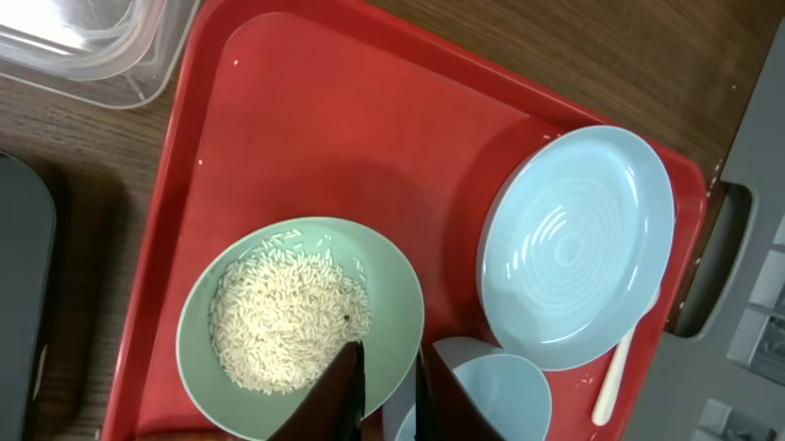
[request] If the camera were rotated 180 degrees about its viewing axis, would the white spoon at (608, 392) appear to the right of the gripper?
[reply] no
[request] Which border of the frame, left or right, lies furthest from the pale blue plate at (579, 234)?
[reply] left
